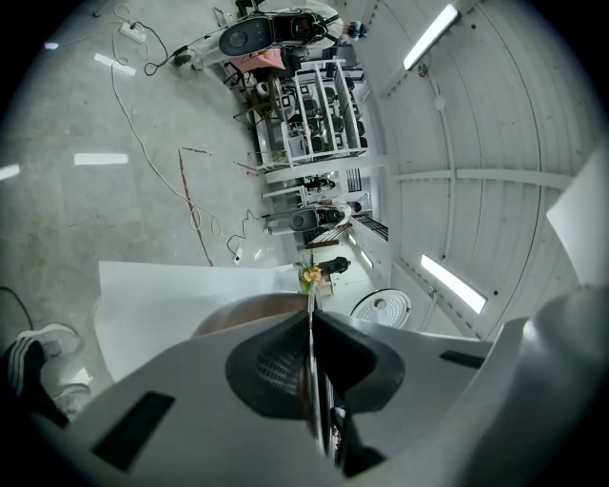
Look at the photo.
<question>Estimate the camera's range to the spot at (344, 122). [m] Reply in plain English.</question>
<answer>In this image, the depth of the spot at (344, 122) is roughly 2.32 m.</answer>
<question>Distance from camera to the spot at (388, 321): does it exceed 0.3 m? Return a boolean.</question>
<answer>true</answer>
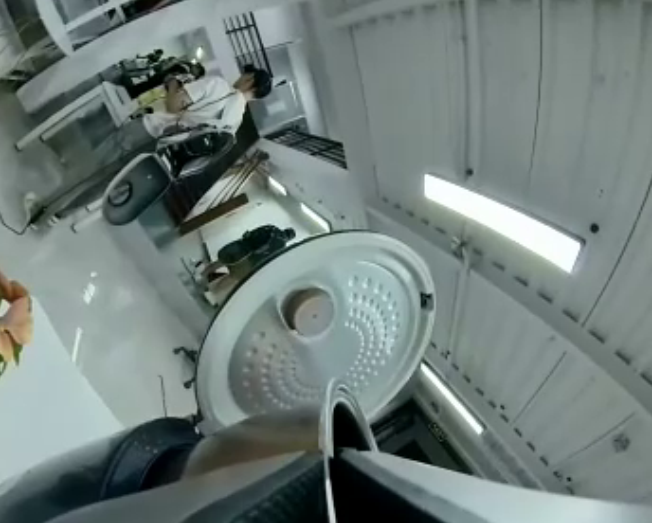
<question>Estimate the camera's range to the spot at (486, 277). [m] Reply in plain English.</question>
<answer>In this image, the depth of the spot at (486, 277) is roughly 2.19 m.</answer>
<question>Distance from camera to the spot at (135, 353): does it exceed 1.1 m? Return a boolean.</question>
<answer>true</answer>
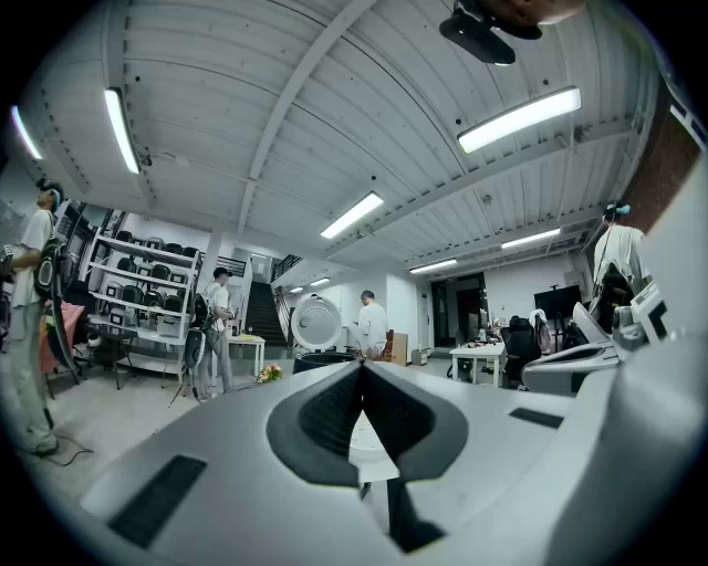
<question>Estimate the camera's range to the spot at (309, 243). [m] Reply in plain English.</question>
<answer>In this image, the depth of the spot at (309, 243) is roughly 3.72 m.</answer>
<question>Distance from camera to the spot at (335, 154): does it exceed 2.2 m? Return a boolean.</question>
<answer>false</answer>
